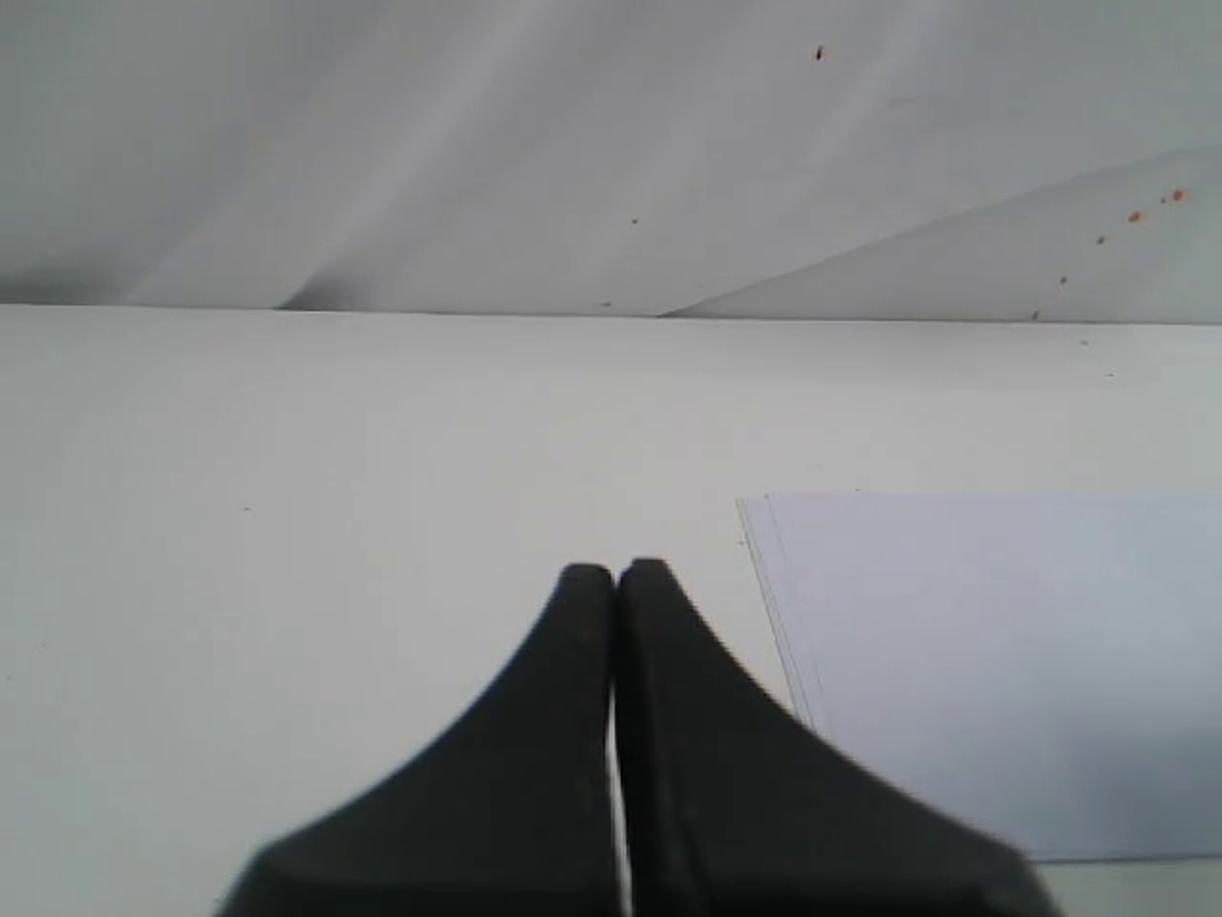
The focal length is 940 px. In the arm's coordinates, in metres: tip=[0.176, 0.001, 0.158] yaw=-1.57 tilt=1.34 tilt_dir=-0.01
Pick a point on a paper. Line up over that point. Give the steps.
Paper: at (1007, 650)
Where the gripper would land: below the picture
Gap right in the picture ~ 0.177 m
Gap up in the picture ~ 0.202 m
Picture right, in the arm's axes = (cos(yaw), sin(yaw)) = (cos(-1.57), sin(-1.57)) = (0.001, -1.000)
Picture up, in the arm's axes = (-sin(yaw), cos(yaw)) = (1.000, 0.001)
Move = gap right * picture right + gap up * picture up = 0.177 * (0.001, -1.000) + 0.202 * (1.000, 0.001) = (0.202, -0.177) m
Goal = tip + move = (0.176, 0.001) + (0.202, -0.177) = (0.378, -0.176) m
Length of the move = sqrt(0.202**2 + (-0.177)**2) = 0.269 m
Lined up before the move (within 0.02 m)? 0.269 >= 0.02, so no
